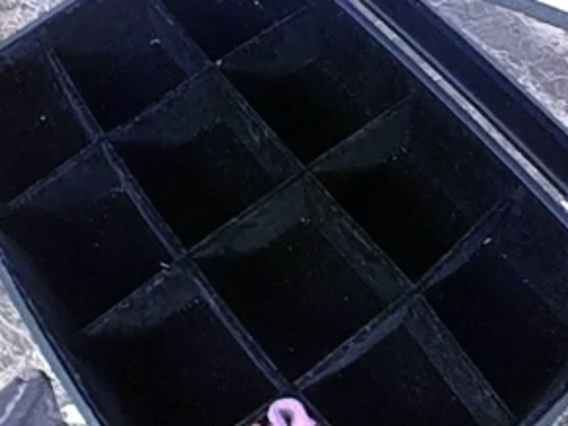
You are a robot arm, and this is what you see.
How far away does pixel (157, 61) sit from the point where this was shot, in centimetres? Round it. It's roughly 44 cm from the lens.
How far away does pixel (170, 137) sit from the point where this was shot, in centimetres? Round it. It's roughly 40 cm from the lens.
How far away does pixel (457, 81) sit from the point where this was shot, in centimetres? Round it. It's roughly 34 cm from the lens.
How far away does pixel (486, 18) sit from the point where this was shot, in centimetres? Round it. It's roughly 45 cm from the lens.
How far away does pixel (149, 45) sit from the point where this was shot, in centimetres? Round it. It's roughly 44 cm from the lens.
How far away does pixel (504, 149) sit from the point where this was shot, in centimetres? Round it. It's roughly 33 cm from the lens.
